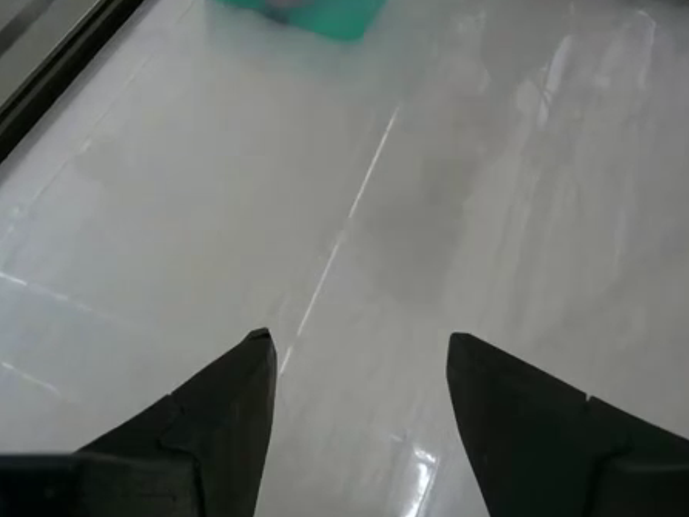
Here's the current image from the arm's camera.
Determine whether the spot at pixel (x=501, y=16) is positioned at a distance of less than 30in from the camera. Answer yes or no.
yes
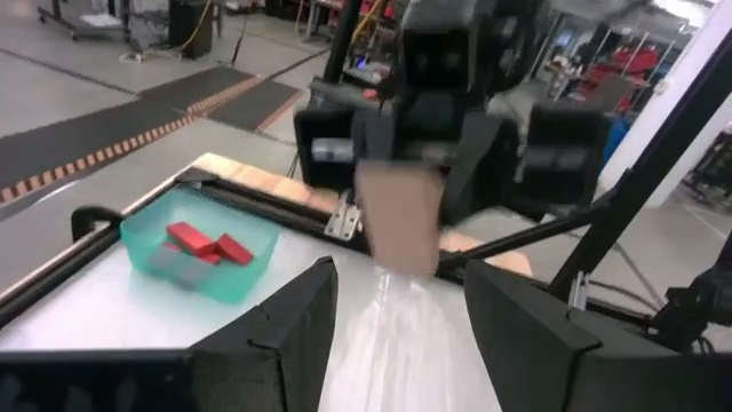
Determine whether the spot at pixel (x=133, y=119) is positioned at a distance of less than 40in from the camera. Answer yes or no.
no
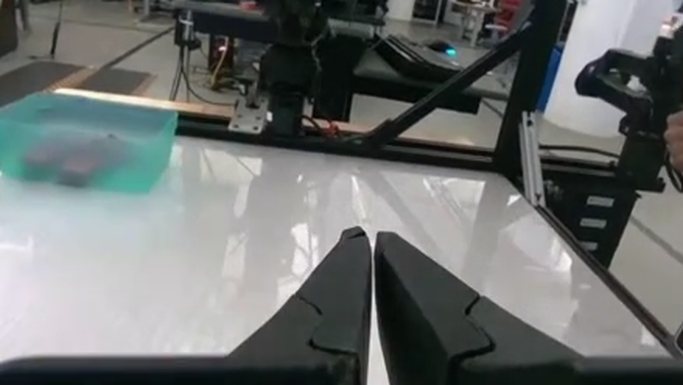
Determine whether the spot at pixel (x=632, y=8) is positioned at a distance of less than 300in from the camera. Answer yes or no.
yes
